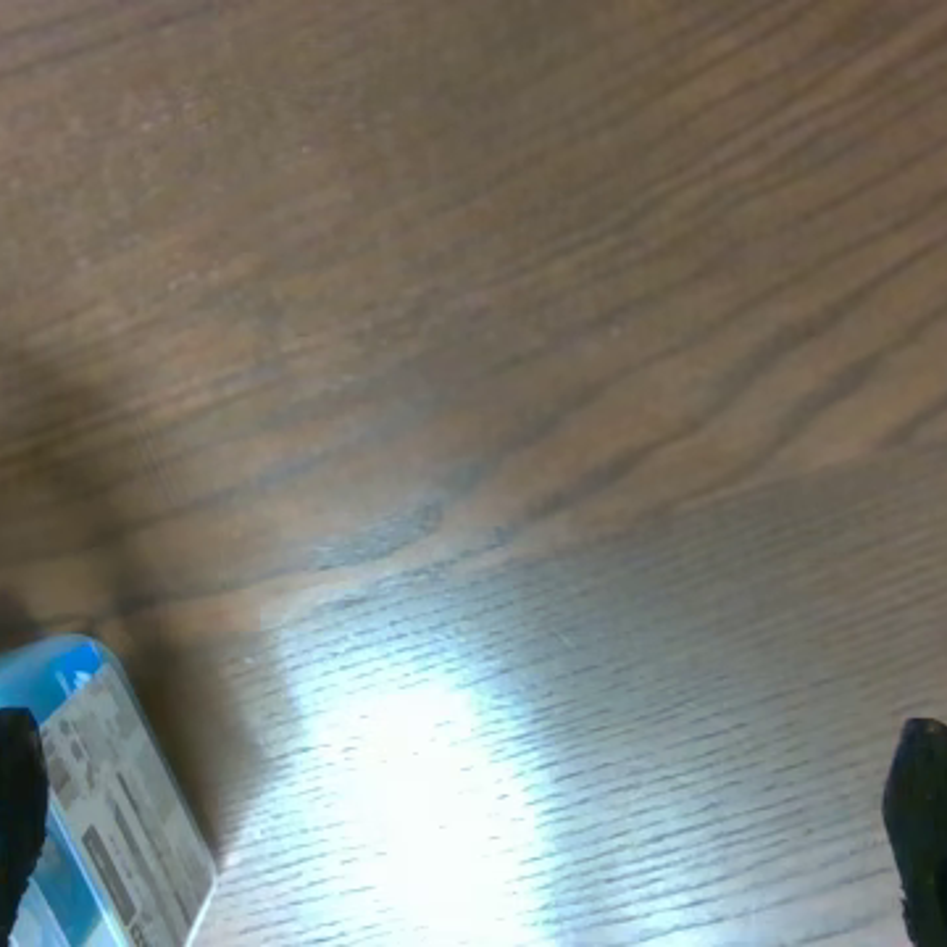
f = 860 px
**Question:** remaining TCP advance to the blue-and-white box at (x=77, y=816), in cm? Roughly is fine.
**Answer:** The approach depth from the fingertips to the blue-and-white box at (x=77, y=816) is about 11 centimeters.

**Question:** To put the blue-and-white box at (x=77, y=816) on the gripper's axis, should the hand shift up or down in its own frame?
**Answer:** In the tool frame, the vertical direction toward the blue-and-white box at (x=77, y=816) is down.

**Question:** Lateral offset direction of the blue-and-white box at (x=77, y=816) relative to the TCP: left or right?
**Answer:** To center on the blue-and-white box at (x=77, y=816), the arm must translate left.

